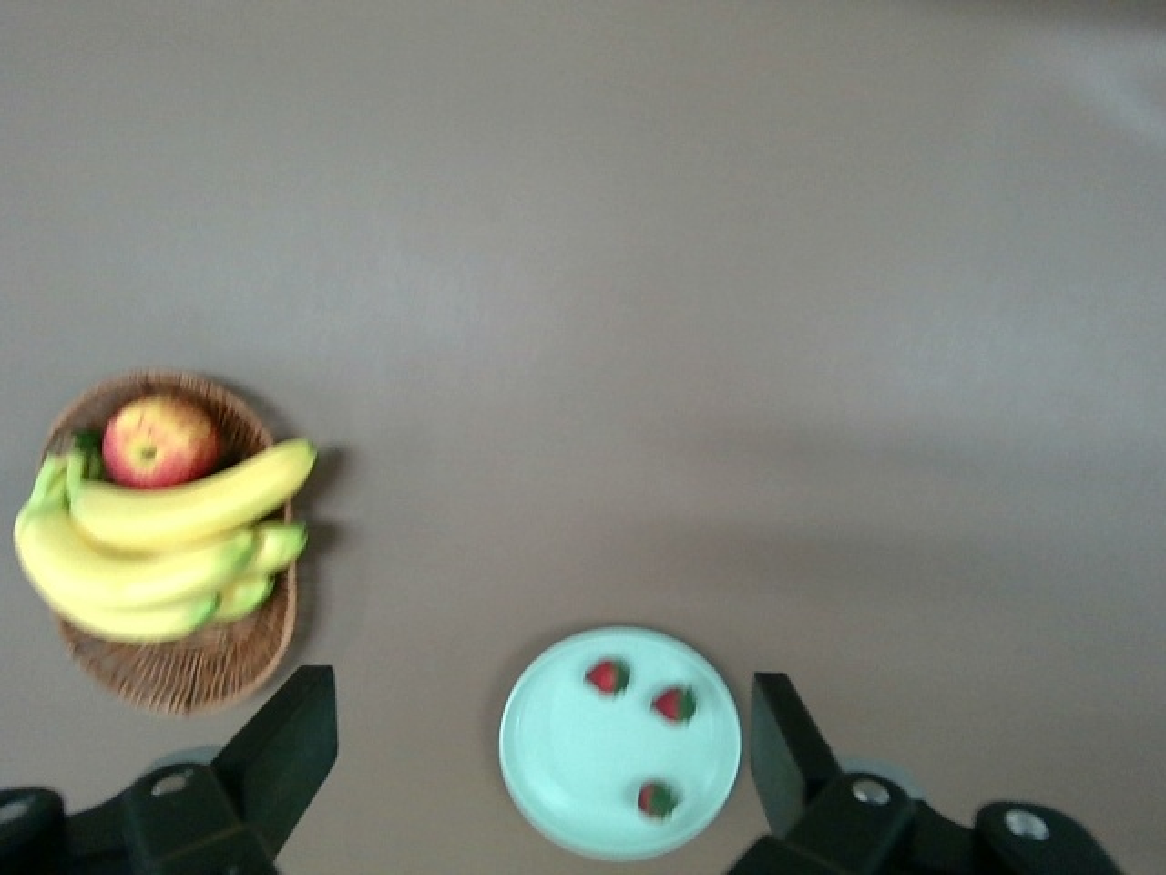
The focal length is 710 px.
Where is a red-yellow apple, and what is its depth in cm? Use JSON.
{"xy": [161, 438], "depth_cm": 52.0}
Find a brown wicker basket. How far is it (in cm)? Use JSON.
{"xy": [183, 671], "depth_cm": 59.3}
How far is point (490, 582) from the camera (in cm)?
59.5
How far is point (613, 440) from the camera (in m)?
0.58
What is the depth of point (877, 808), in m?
0.10
